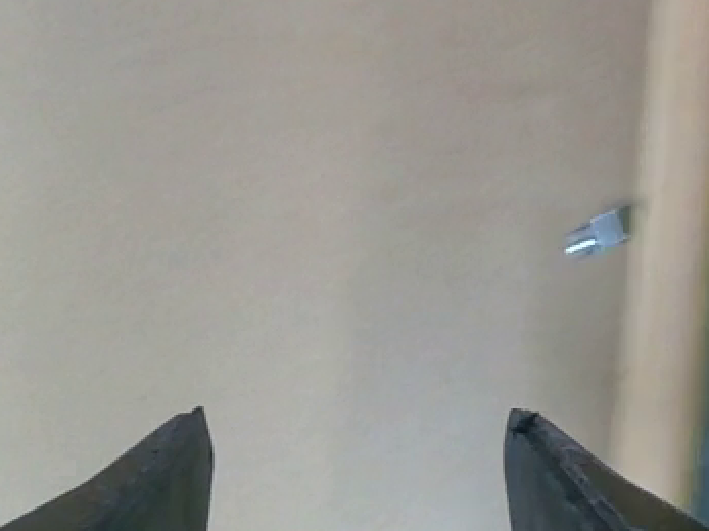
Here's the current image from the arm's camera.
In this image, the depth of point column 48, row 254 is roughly 30.5 cm.
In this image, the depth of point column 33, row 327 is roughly 30.6 cm.
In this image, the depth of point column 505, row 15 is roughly 23.7 cm.
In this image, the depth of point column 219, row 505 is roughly 26.8 cm.
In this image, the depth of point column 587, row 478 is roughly 10.7 cm.
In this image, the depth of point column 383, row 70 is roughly 25.2 cm.
